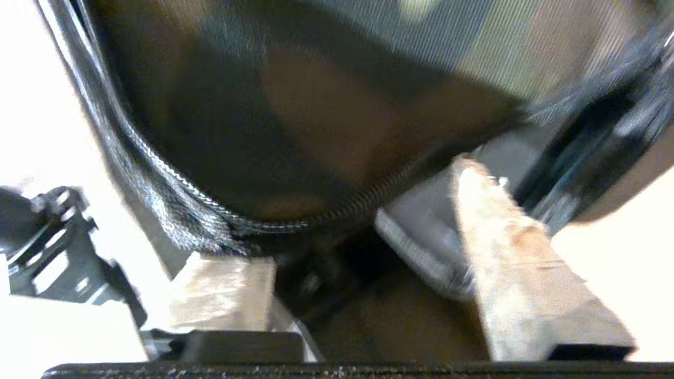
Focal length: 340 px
Q1. Please tell me the depth of the spot at (614,256) as seen from the camera. I need it in millimeters. Don't use digits.
A1. Two hundred ninety-six millimetres.

Q2. Distance between the spot at (617,281) and the spot at (382,342) please
I need it in millimeters. Don't use digits.
A2. Two hundred nineteen millimetres.

Q3. How far back from the lens is the spot at (617,281) (millimeters)? Don't use digits.
A3. Three hundred one millimetres.

Q4. Check whether the distance from the camera to the spot at (327,302) is below 490 millimetres. (Y/N)
A4. Y.

